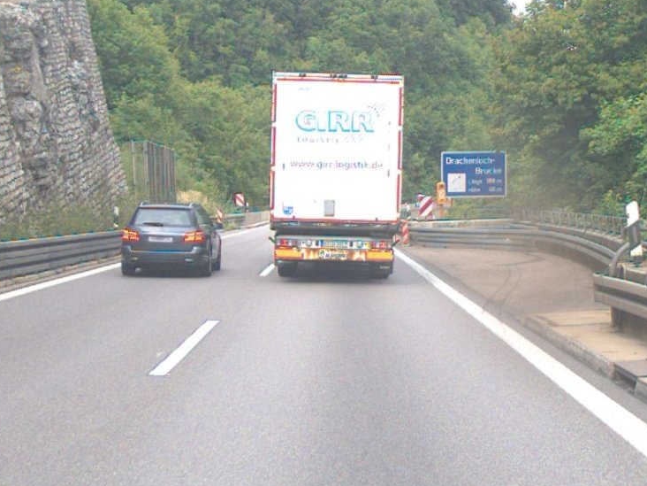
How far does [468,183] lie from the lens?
65191mm

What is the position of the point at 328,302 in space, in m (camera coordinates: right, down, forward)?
(0.08, 0.89, 22.50)

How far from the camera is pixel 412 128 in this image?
88.2 feet

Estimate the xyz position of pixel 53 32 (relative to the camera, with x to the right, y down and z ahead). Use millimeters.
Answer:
(-8127, -6054, 43174)

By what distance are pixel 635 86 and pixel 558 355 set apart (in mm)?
41702

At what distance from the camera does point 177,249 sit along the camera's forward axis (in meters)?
28.0

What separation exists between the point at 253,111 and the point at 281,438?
58.8 ft

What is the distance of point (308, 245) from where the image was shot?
27252 millimetres

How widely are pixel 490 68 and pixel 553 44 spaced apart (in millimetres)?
2677

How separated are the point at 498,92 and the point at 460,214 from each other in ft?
26.6

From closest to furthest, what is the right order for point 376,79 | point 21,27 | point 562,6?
point 376,79 < point 21,27 < point 562,6

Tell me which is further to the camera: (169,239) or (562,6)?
(562,6)

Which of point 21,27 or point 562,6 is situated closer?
point 21,27

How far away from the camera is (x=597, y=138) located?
52.3 m

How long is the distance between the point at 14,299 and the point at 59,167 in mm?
17222

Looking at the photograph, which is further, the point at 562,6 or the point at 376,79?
the point at 562,6

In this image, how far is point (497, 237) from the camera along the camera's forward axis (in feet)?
163

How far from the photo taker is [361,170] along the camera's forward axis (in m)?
27.1

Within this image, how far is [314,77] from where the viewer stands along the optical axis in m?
26.9

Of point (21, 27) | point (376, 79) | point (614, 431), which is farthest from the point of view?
point (21, 27)

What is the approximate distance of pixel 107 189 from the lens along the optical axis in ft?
149

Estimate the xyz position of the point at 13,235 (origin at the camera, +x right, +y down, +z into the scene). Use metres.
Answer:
(-6.28, -0.15, 29.16)

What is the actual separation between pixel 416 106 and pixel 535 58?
30.2 meters
